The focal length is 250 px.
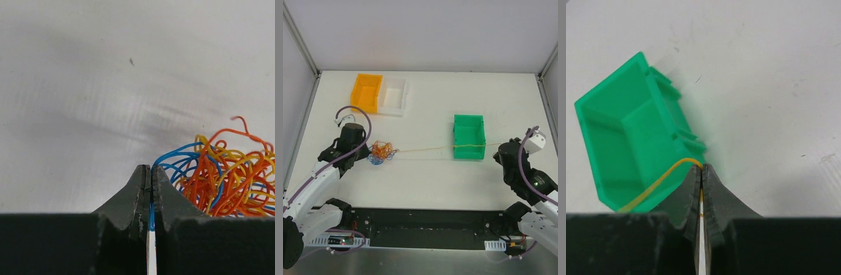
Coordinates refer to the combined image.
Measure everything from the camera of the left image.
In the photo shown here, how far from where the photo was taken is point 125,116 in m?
0.226

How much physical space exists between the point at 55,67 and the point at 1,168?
0.096m

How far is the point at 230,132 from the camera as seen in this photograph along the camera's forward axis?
0.244m

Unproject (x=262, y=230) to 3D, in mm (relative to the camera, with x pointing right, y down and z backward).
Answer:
(16, 12, -31)

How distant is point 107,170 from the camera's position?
0.230 metres

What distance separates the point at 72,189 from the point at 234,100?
0.176m

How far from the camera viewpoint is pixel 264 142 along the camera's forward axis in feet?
0.821

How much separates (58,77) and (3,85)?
44 mm

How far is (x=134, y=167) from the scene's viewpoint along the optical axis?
23.3 cm

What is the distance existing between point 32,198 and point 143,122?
0.389 ft

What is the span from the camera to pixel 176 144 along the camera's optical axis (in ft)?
0.778

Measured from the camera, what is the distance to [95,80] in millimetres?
218

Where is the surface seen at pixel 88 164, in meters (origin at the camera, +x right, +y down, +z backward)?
(-0.044, 0.024, -0.226)

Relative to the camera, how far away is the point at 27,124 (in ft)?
0.702

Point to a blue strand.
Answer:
(152, 216)
